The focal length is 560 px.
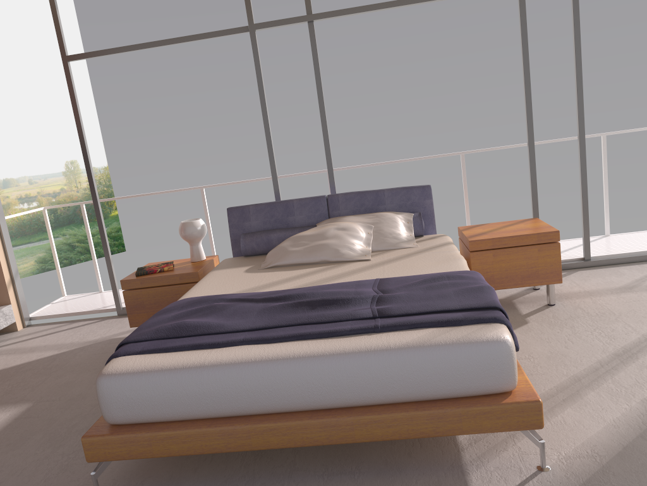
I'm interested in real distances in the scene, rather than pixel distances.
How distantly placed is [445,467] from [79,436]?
2.02 m

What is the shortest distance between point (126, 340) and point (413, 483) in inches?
60.1

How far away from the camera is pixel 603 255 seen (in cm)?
492

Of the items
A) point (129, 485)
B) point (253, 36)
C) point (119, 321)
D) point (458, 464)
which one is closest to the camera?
point (458, 464)

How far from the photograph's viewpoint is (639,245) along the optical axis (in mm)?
5081

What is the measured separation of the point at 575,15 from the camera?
451 cm

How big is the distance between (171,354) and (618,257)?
4005mm

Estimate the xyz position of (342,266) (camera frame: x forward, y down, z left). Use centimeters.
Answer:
(376, 15, -13)

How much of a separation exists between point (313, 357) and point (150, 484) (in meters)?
1.01

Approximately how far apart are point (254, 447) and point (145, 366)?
597mm

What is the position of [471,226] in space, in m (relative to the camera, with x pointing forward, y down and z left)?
(4.47, -0.13, -1.18)

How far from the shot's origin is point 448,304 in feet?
8.59

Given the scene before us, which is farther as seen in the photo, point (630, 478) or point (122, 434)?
point (122, 434)

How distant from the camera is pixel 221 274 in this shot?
4022 mm

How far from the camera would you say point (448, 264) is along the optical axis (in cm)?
342

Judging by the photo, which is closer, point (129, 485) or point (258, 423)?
point (258, 423)

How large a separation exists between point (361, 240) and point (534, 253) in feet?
4.02

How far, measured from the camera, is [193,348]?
258cm

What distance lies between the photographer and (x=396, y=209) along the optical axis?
14.7ft

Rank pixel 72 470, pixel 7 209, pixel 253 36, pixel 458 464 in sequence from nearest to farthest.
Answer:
pixel 458 464
pixel 72 470
pixel 253 36
pixel 7 209

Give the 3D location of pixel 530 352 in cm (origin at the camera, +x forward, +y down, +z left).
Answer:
(338, 66, -125)

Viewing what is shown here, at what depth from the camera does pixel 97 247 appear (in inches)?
904
